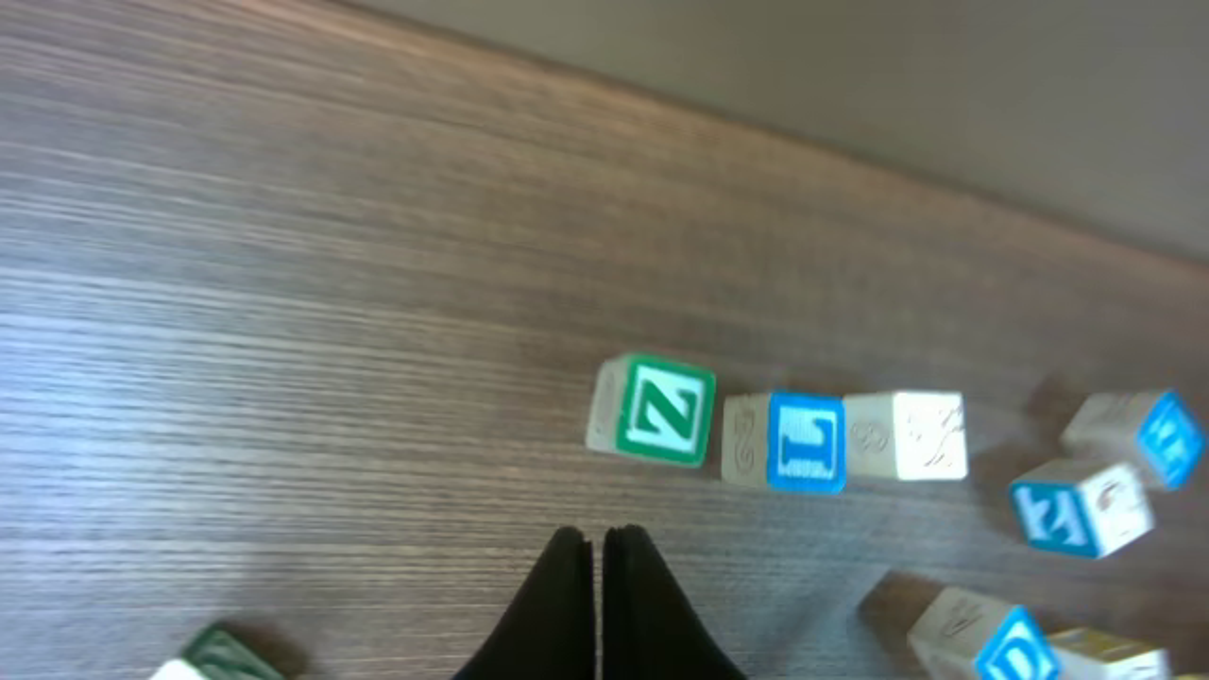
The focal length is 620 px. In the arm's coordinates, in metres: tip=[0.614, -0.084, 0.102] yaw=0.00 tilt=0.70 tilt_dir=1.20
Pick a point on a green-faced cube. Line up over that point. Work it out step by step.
Green-faced cube: pixel (652, 403)
Where the gripper would land: (504, 504)
Error right in the picture ≈ 0.040 m
Error up in the picture ≈ 0.032 m
Picture right, in the arm's axes = (cos(yaw), sin(yaw)) = (cos(0.00), sin(0.00)) = (1.000, 0.000)
Picture up, in the arm's axes = (-sin(yaw), cos(yaw)) = (0.000, 1.000)
Move = error right · picture right + error up · picture up = 0.040 · (1.000, 0.000) + 0.032 · (0.000, 1.000) = (0.040, 0.032) m
Target = tip + move = (0.614, -0.084) + (0.040, 0.032) = (0.654, -0.052) m
Length of the move = √(0.040² + 0.032²) = 0.051 m
Already lined up (within 0.02 m)? 0.051 ≥ 0.02, so no
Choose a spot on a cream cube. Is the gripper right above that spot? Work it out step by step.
Cream cube: pixel (903, 424)
Where the gripper would land: (504, 504)
Error right in the picture ≈ 0.134 m
Error up in the picture ≈ 0.028 m
Picture right, in the arm's axes = (cos(yaw), sin(yaw)) = (cos(0.00), sin(0.00)) = (1.000, 0.000)
Picture up, in the arm's axes = (-sin(yaw), cos(yaw)) = (0.000, 1.000)
Move = error right · picture right + error up · picture up = 0.134 · (1.000, 0.000) + 0.028 · (0.000, 1.000) = (0.134, 0.028) m
Target = tip + move = (0.614, -0.084) + (0.134, 0.028) = (0.748, -0.056) m
Length of the move = √(0.134² + 0.028²) = 0.137 m
Lined up (within 0.02 m)? 0.137 ≥ 0.02, so no
